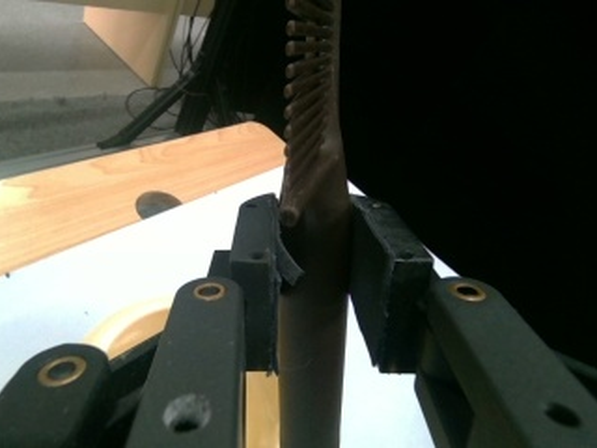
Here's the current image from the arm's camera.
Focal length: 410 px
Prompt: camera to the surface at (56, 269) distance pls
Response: 271 mm.

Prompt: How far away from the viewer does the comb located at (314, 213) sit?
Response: 94 mm.

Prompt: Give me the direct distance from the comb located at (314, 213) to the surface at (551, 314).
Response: 1208 mm.

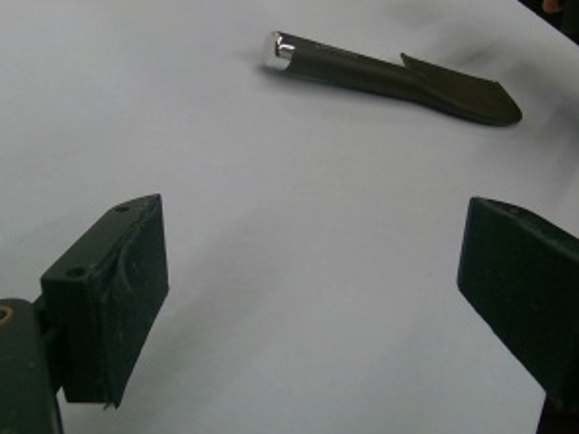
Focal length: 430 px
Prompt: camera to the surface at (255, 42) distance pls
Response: 248 mm.

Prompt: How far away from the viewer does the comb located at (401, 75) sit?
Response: 263 mm.

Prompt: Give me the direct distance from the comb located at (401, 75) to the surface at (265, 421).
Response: 214 mm.

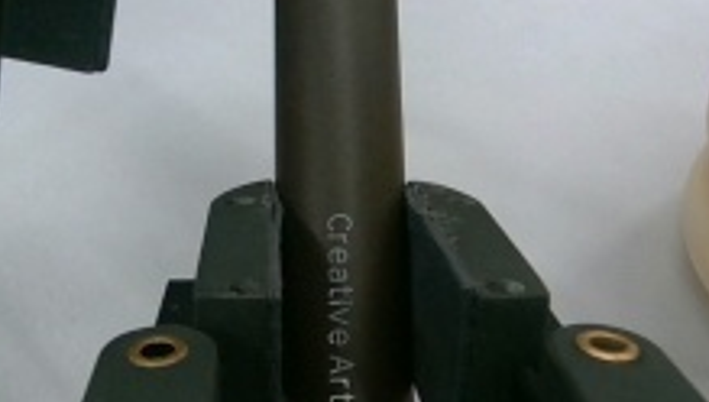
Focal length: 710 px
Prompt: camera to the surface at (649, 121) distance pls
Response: 261 mm.

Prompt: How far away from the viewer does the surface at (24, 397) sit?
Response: 208 mm.

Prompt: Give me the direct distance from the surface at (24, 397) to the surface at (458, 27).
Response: 232 mm.

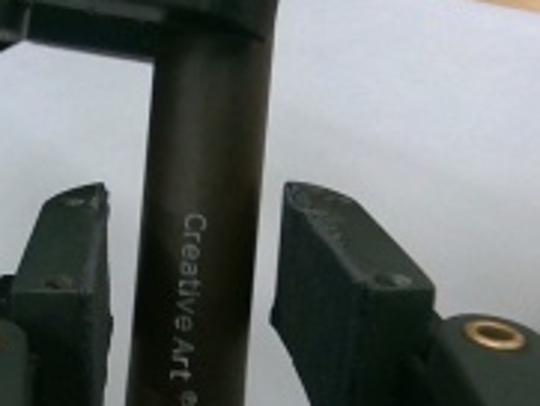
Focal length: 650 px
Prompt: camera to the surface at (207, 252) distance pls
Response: 97 mm.

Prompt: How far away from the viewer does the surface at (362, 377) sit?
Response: 83 mm.

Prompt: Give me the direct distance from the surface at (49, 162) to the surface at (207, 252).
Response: 224 mm.

